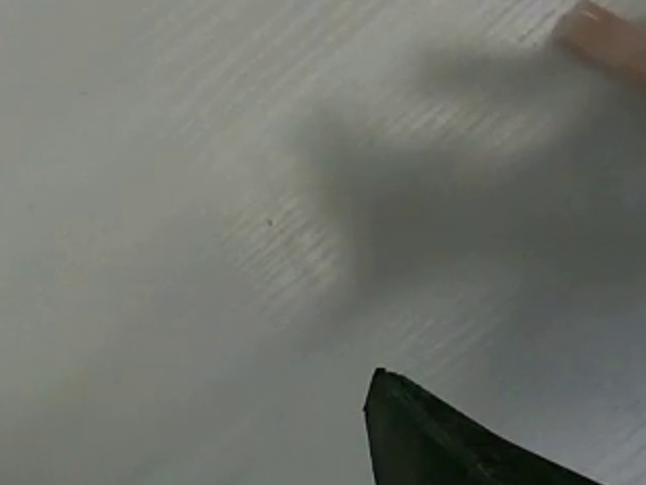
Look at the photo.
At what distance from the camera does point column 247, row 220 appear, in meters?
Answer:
0.246 meters, roughly.
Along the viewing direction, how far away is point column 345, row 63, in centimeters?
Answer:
Around 25.4 centimeters.
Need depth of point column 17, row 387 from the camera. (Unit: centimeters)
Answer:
I'd say 23.3 centimeters.
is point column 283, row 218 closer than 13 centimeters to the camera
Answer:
No
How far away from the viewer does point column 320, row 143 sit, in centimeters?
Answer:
The depth is 25.1 centimeters.
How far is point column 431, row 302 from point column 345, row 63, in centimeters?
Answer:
Roughly 7.6 centimeters in a straight line.
